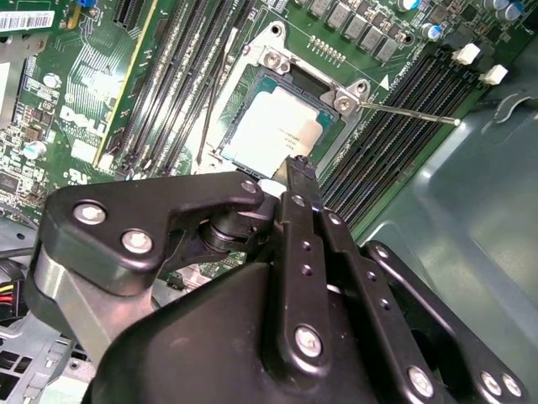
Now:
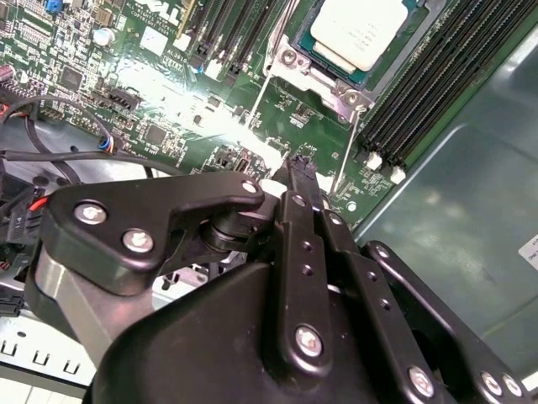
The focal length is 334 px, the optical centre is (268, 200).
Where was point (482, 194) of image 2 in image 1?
hidden
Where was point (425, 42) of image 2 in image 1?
[346, 149]
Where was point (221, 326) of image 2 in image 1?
on the gripper
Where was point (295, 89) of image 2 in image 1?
hidden
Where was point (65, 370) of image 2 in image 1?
out of view
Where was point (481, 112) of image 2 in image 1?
[402, 212]
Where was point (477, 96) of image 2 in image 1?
[401, 193]
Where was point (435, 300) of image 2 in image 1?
on the gripper
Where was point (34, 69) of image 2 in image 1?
out of view
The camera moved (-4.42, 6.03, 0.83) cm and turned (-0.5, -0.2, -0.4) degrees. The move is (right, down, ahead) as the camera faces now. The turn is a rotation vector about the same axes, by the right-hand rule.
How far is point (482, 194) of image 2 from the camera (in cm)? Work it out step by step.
In image 1: hidden, so can't triangulate
Depth by eye ≈ 17.5 cm
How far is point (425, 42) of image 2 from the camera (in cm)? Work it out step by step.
In image 1: (346, 149)
Lens distortion: small
Corrected for the turn = (346, 149) rotated by (0.5, 0.2, 0.4) degrees = (348, 147)
Parallax in y = 147 - 42 = 105 px
Pixels from centre = 147 - 200 = -53 px
Depth = (focal length * move down - pixels from centre * move ahead) / parallax = (334 * 6.03 - (-53) * 0.83) / 105 = (2014.02 - (-43.99)) / 105 = 2058.01 / 105 = 19.6 cm
